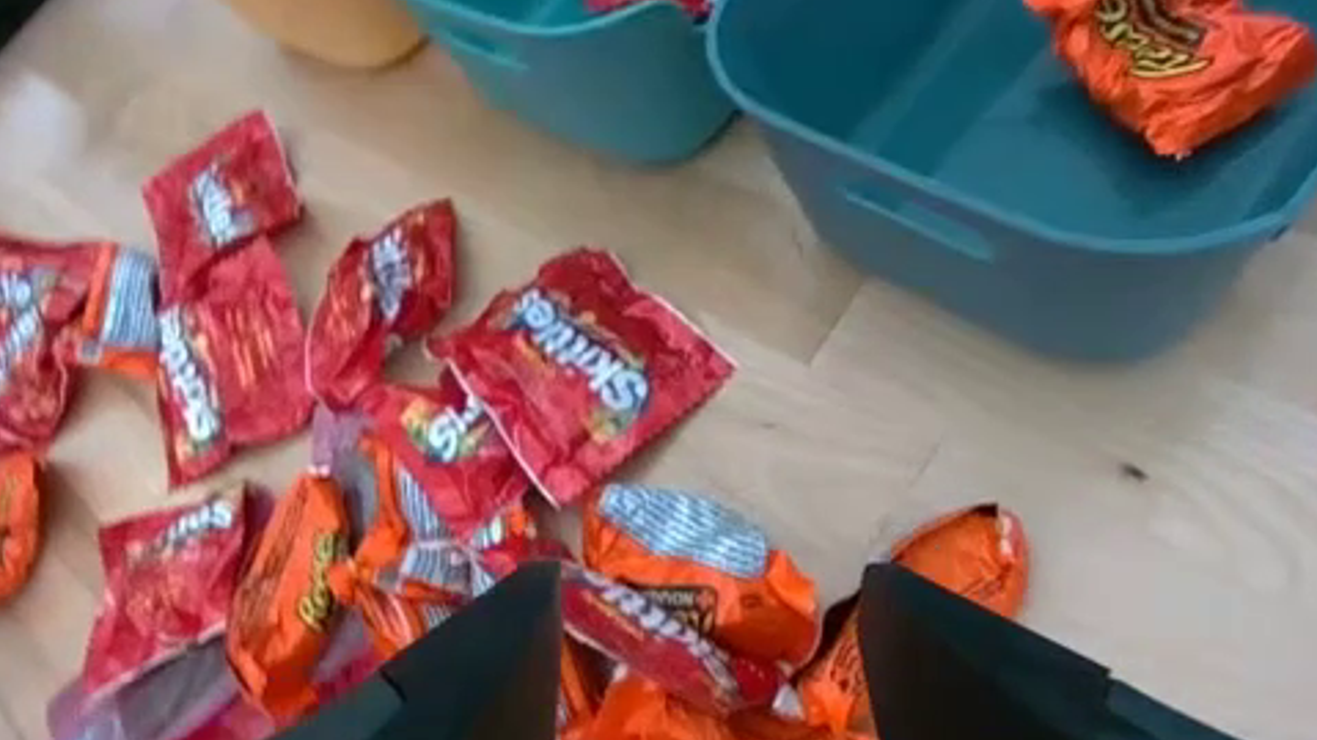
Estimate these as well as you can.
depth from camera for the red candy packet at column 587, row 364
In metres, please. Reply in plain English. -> The z-distance from the camera to the red candy packet at column 587, row 364 is 0.279 m.
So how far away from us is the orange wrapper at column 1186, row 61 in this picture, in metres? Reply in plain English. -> The range from the camera to the orange wrapper at column 1186, row 61 is 0.243 m.
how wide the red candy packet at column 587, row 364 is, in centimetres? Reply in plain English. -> Side to side, the width of the red candy packet at column 587, row 364 is about 6.9 cm.
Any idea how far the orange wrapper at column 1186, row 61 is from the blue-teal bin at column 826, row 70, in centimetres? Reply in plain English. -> The distance from the orange wrapper at column 1186, row 61 to the blue-teal bin at column 826, row 70 is 9.8 cm.
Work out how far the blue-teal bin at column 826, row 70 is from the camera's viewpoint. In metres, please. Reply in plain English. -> In this image, the depth of the blue-teal bin at column 826, row 70 is roughly 0.267 m.
